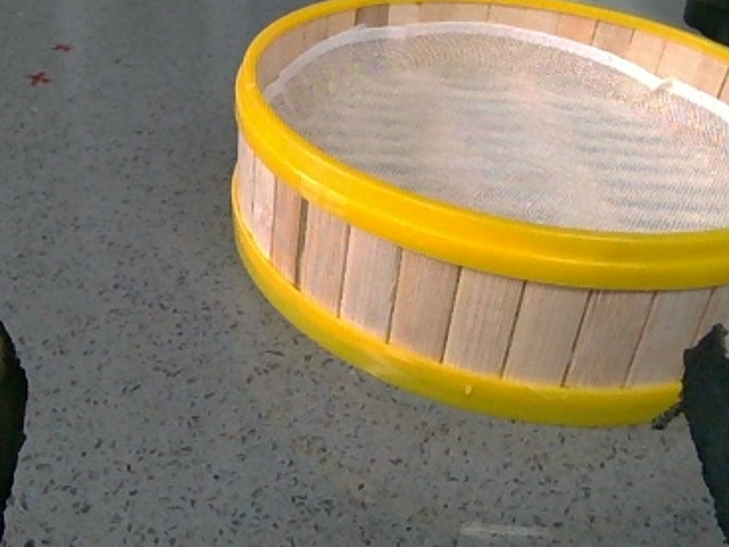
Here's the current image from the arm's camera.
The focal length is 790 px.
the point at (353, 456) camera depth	9.0 in.
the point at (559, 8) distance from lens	15.0 in.
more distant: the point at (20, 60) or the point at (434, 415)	The point at (20, 60).
